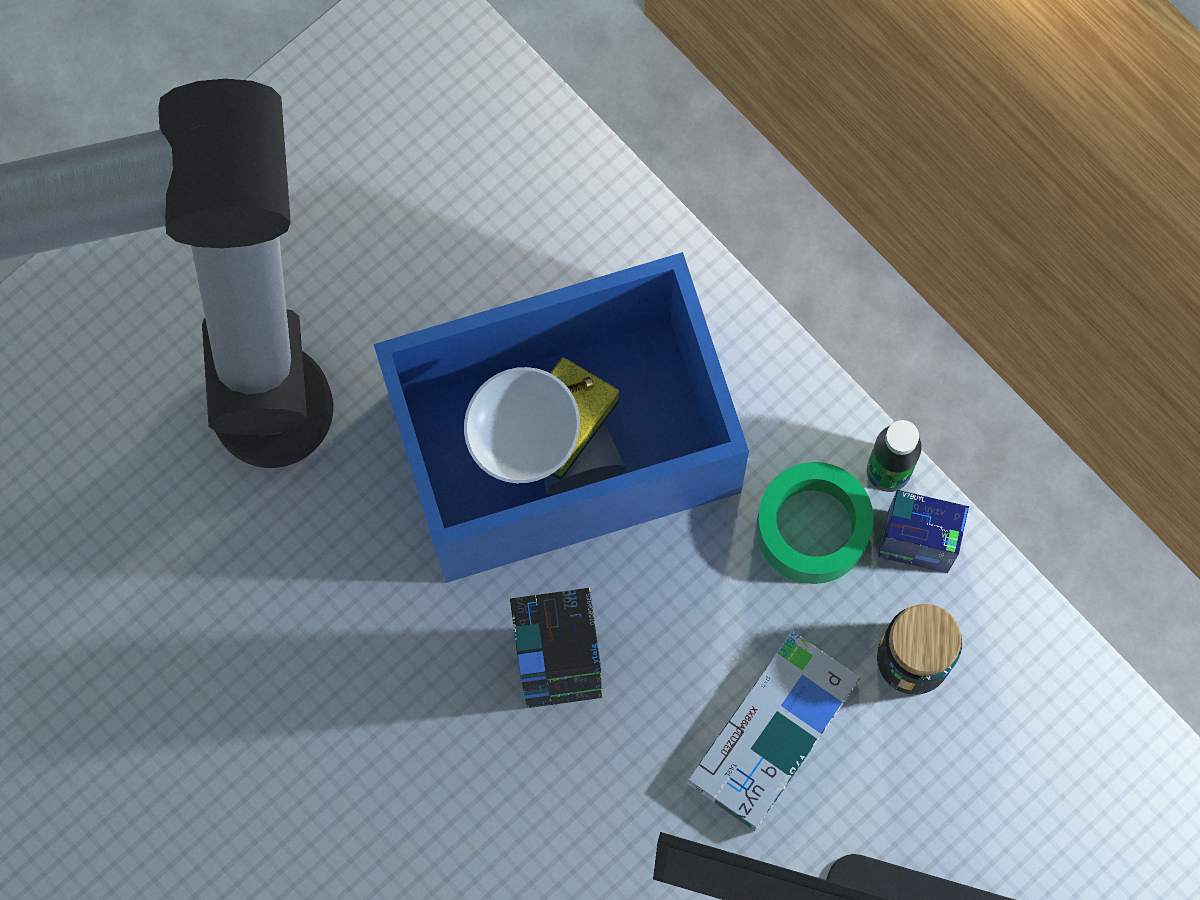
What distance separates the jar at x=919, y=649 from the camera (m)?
2.50
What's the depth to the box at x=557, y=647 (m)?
2.42
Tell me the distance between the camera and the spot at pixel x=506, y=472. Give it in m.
2.53
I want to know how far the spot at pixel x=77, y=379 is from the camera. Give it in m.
2.68
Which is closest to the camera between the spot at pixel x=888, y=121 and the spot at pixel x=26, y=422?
spot at pixel x=26, y=422
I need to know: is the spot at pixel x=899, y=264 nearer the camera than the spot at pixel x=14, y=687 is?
nope
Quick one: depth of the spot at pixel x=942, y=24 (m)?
2.78
